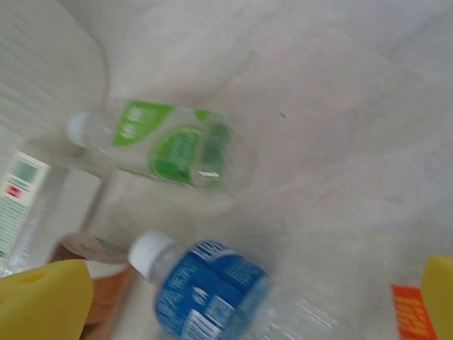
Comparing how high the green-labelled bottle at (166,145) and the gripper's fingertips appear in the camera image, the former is higher.
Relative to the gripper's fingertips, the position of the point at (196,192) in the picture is higher.
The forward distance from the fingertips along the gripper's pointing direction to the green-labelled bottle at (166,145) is 5.7 in.
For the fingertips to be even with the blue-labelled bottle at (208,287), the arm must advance 2.6 in.
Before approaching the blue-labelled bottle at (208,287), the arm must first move 1.0 in left and 3.2 in down.
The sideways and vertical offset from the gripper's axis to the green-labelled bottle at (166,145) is 2.4 in left and 1.1 in down.
